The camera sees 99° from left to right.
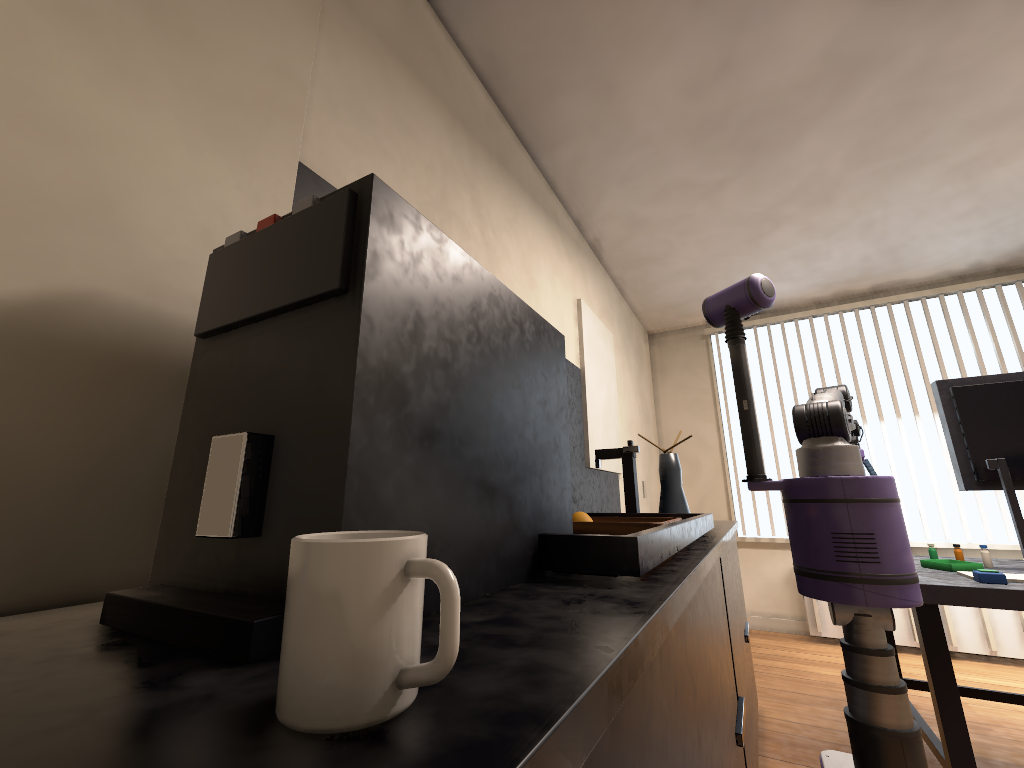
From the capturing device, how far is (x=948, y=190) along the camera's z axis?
247.8 cm

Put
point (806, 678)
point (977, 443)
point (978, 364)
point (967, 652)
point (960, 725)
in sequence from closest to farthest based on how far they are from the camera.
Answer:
1. point (960, 725)
2. point (977, 443)
3. point (806, 678)
4. point (967, 652)
5. point (978, 364)

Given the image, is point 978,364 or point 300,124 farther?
point 978,364

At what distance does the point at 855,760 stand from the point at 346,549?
5.476ft

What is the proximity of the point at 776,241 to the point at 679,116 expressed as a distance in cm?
143.7

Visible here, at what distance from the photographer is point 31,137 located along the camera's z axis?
21.38 inches

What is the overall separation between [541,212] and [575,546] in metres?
1.939

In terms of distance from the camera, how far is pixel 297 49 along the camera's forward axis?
0.930 m

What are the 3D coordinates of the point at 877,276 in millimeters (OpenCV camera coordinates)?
(2881, -847, 3432)

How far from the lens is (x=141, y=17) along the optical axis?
0.671 m

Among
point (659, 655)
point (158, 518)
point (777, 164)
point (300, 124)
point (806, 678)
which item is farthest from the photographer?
point (806, 678)

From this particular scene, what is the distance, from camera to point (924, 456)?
10.642 ft

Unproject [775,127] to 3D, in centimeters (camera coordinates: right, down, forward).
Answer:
(124.0, -120.7, 204.8)

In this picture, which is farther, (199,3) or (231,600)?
(199,3)

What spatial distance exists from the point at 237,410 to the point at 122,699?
28.8 centimetres

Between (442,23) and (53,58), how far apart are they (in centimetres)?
139.7

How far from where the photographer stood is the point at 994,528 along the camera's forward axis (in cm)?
304.8

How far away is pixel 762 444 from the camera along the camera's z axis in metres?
3.833

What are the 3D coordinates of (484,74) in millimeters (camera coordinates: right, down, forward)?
(-113, -1267, 1782)

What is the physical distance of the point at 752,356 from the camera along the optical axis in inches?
158.67

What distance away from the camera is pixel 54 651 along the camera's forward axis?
0.359 metres

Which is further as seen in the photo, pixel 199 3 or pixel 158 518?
pixel 199 3

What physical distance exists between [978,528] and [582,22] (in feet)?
13.536
